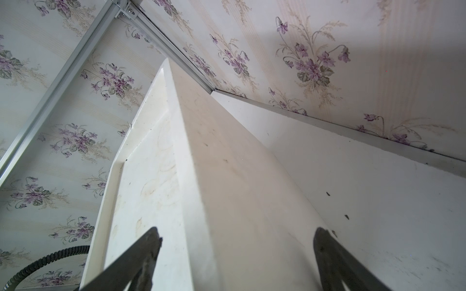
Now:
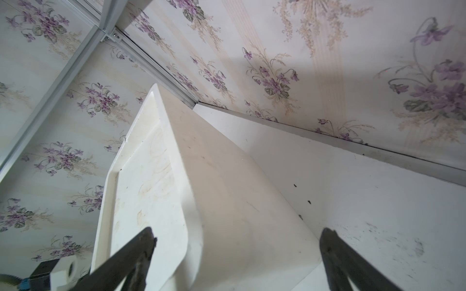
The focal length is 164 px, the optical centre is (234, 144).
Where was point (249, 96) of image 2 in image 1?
[275, 83]
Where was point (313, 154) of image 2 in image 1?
[354, 157]
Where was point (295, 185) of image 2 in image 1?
[328, 194]
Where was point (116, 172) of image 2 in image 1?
[121, 162]
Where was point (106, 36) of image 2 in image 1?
[121, 12]
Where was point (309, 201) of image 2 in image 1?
[346, 216]
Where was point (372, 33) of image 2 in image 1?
out of view
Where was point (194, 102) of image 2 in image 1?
[210, 89]
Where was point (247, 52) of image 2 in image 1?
[281, 24]
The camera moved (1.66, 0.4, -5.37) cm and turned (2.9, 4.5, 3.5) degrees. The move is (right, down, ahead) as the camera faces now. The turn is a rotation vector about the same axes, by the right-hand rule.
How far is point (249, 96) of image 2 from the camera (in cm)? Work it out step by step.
In image 1: (275, 83)
Lens distortion: small
Without the rotation = (275, 83) rotated by (-2.9, -4.5, -3.5) degrees = (258, 91)
Disparity in x = 258 - 249 = 9 px, too small to triangulate
Depth by eye ≈ 44.5 cm
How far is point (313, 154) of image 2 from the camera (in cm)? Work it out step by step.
In image 1: (354, 157)
Lens distortion: small
Without the rotation = (354, 157) rotated by (-2.9, -4.5, -3.5) degrees = (336, 158)
Disparity in x = 336 - 313 = 23 px
Pixels from centre = 336 - 234 = 102 px
Depth = (focal length × move right - pixels from centre × move ahead) / disparity = (164 × 1.66 - 102 × (-5.37)) / 23 = (272.24 - (-547.74)) / 23 = 819.98 / 23 = 35.7 cm
